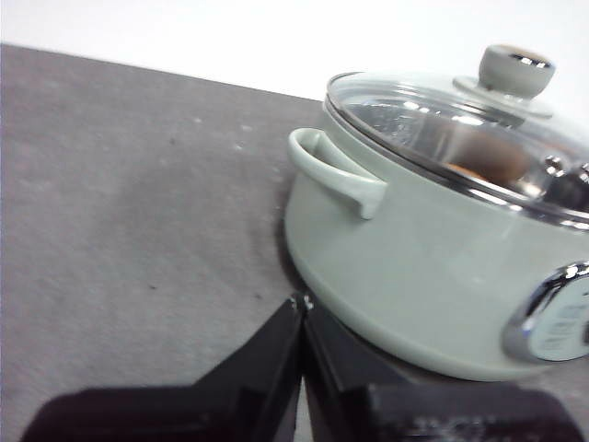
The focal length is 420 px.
Operator: Which sits in front relative to the camera, the surface at (269,158) or the surface at (386,51)?
(A) the surface at (269,158)
(B) the surface at (386,51)
Robot: (A)
Operator: between the surface at (338,112) and the surface at (220,252) which is further from camera
(A) the surface at (338,112)
(B) the surface at (220,252)
Robot: (B)
Operator: Estimate the true distance between the surface at (202,354) and the surface at (269,158).
(A) 89 mm
(B) 300 mm
(C) 163 mm
Robot: (B)
Operator: I want to know how far the surface at (202,354) is from the camera.
(A) 254 mm
(B) 400 mm
Robot: (A)
